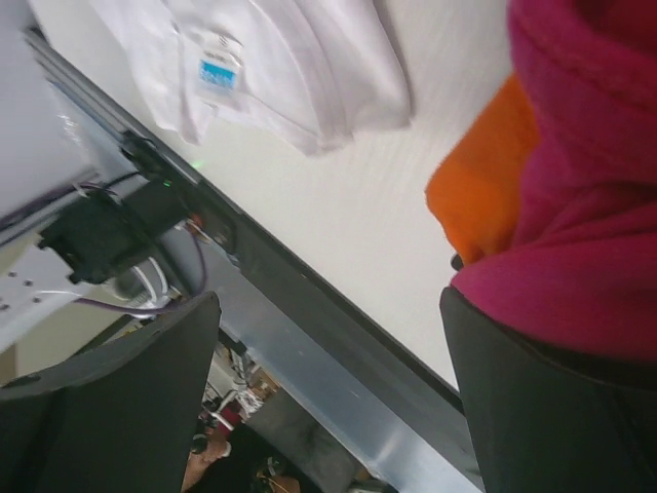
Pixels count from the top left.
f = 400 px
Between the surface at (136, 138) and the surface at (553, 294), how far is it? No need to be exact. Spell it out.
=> twenty inches
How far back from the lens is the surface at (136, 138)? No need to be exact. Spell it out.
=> nineteen inches
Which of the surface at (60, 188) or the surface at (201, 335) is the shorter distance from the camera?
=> the surface at (201, 335)
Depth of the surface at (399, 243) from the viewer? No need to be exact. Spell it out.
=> eleven inches
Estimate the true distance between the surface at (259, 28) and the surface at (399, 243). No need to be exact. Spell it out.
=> six inches
